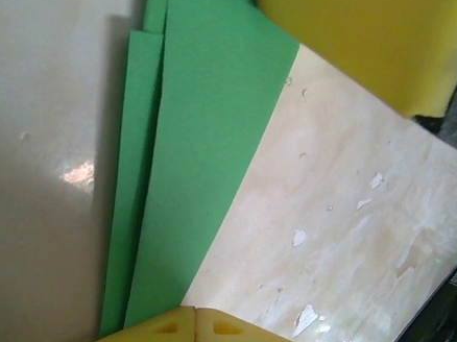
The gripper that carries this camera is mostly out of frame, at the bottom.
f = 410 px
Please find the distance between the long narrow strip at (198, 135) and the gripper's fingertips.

Around 46 millimeters, I'd say.

